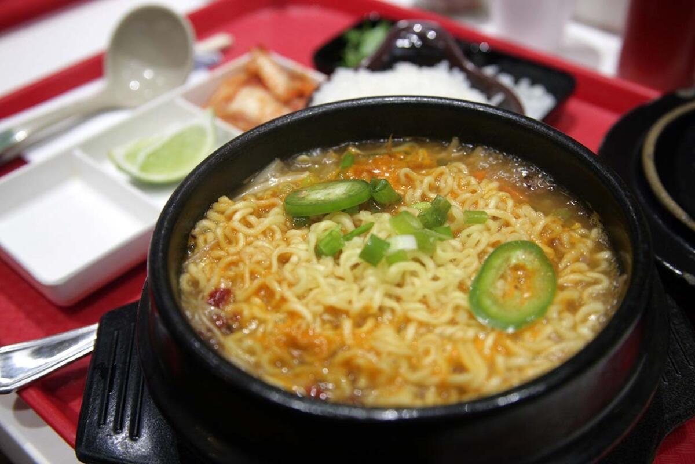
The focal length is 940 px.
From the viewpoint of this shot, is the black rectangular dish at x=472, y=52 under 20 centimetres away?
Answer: nope
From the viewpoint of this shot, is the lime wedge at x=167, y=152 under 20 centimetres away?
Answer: nope
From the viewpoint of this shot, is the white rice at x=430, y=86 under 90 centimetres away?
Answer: yep
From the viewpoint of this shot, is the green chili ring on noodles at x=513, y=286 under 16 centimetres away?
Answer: nope
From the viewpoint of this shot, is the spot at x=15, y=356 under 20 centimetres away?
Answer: nope
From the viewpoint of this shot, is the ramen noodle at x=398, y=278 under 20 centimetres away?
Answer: nope
